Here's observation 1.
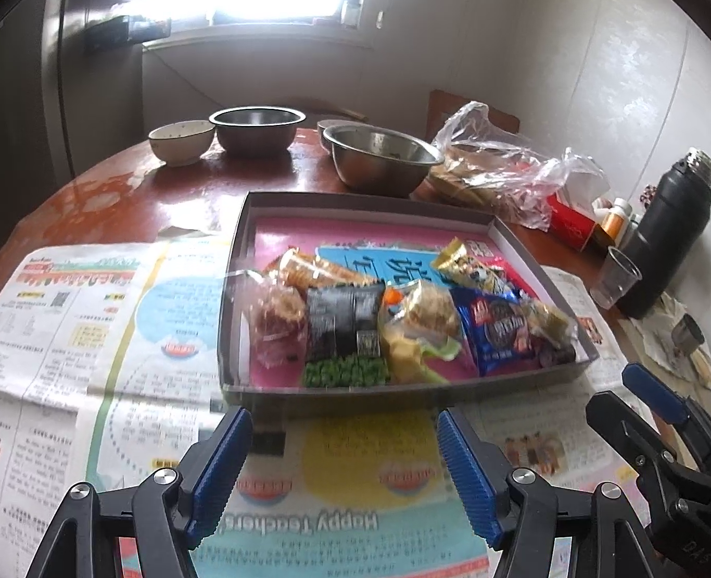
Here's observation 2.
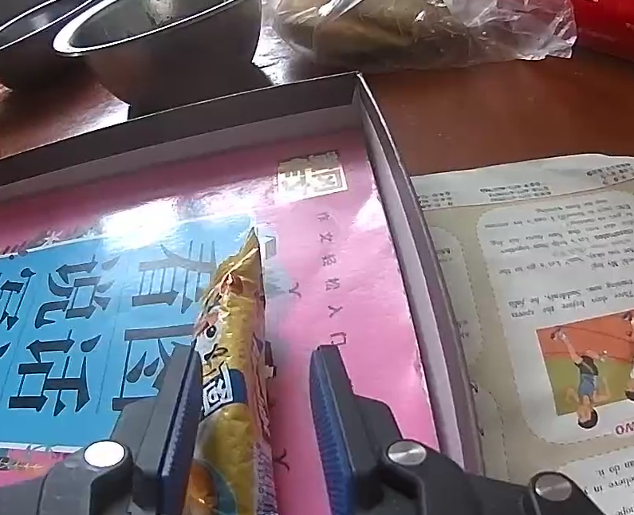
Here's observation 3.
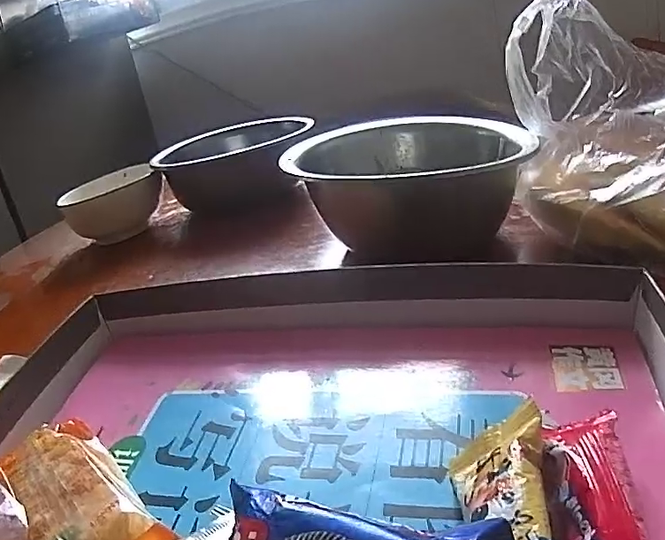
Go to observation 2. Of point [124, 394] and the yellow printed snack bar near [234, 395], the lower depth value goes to the yellow printed snack bar near [234, 395].
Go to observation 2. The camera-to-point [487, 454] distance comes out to 14.1 centimetres.
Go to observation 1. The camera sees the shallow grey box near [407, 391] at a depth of 16.9 centimetres.
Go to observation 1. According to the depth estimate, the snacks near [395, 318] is 21.5 centimetres from the camera.
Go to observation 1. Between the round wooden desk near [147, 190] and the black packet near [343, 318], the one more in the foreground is the black packet.
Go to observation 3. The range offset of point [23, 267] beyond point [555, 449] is 39.1 centimetres.
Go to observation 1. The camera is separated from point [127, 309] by 21.3 centimetres.
